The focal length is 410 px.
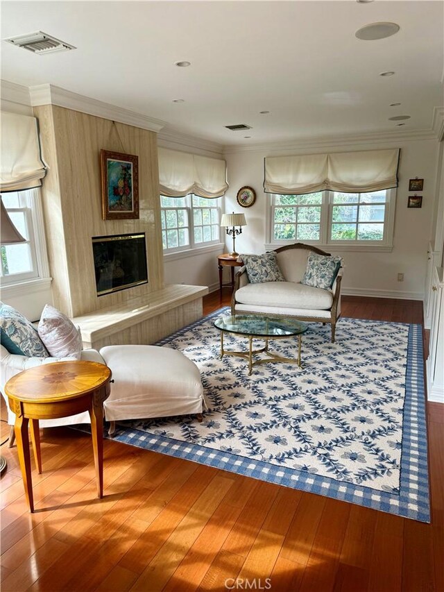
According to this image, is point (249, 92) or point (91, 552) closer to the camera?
point (91, 552)

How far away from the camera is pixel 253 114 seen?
4602 millimetres

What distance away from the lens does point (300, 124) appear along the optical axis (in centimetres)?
526

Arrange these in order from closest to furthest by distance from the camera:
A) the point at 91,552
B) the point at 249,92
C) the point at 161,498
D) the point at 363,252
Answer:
the point at 91,552 → the point at 161,498 → the point at 249,92 → the point at 363,252

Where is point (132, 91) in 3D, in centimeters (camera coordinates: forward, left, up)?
(361, 80, 182)

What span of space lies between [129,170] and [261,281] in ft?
6.66

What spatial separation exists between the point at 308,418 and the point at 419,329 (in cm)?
266

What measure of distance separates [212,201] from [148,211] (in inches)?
92.8

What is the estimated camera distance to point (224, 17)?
2.18 metres

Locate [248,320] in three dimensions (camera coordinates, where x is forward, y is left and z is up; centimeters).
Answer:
(401, -26, -24)

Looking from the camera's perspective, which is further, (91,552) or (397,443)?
(397,443)

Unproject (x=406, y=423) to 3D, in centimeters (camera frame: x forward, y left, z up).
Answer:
(278, -127, -88)

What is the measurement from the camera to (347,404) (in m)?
3.05

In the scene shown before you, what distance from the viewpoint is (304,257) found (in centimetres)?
526

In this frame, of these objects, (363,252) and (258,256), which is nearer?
(258,256)

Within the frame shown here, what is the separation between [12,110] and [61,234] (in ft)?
3.55

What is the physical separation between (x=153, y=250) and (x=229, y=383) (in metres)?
2.27

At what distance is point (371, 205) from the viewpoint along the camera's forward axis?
636 centimetres

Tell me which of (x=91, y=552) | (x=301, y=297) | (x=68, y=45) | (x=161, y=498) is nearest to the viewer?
(x=91, y=552)

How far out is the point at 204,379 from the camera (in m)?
3.48

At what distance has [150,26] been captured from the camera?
2.29m

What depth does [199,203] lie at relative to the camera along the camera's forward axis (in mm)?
6609

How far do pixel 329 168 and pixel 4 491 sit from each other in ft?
19.4
